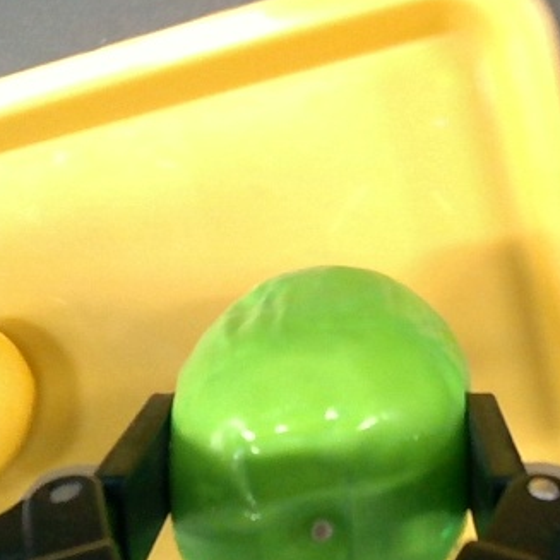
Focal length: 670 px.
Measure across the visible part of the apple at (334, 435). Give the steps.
True size ≈ 6.2 cm
Edges: (172, 435), (466, 435)
Size in the image = 466 - 172 = 294 px
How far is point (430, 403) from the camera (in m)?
0.14
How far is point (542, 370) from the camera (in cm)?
24.7
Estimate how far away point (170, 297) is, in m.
0.27
